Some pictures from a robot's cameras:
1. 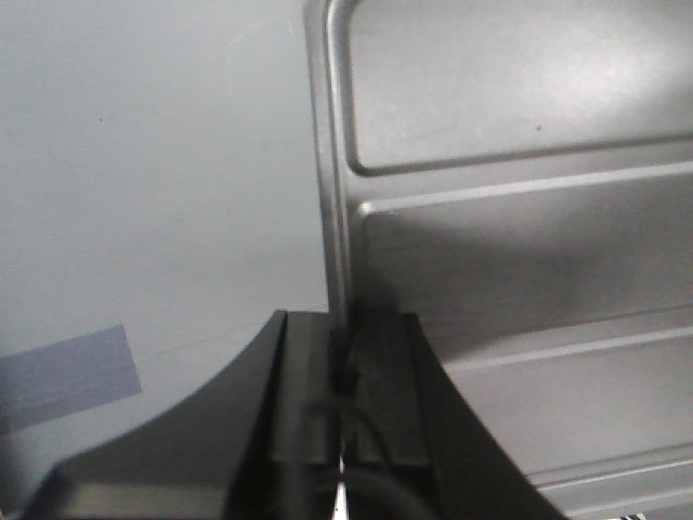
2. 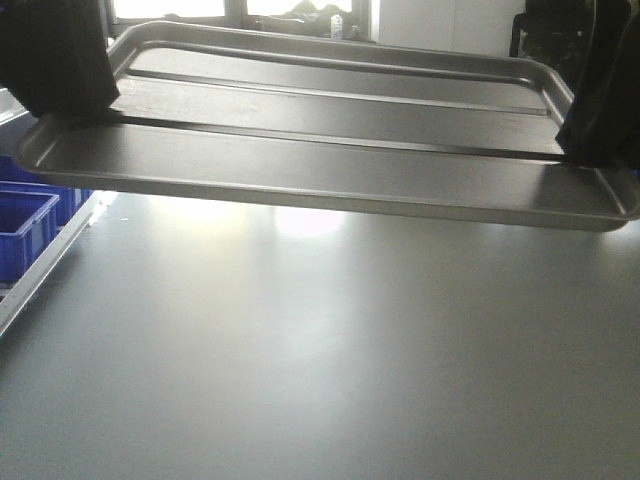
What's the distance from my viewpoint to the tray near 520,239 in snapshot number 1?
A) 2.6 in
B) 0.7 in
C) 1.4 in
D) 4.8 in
D) 4.8 in
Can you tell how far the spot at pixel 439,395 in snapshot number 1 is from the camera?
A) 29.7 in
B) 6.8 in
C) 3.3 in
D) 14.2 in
C) 3.3 in
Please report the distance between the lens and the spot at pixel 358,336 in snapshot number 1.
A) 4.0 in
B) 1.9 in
A) 4.0 in
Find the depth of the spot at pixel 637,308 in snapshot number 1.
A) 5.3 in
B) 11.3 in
A) 5.3 in
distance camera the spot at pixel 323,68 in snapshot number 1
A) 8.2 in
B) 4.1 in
B) 4.1 in
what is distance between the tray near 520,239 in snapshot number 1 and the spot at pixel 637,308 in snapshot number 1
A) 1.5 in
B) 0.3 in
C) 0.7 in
A) 1.5 in
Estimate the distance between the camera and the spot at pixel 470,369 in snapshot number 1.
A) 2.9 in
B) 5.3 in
B) 5.3 in
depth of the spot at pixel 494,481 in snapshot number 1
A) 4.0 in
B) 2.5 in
B) 2.5 in
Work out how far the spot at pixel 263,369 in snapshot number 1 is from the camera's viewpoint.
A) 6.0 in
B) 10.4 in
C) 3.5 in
C) 3.5 in
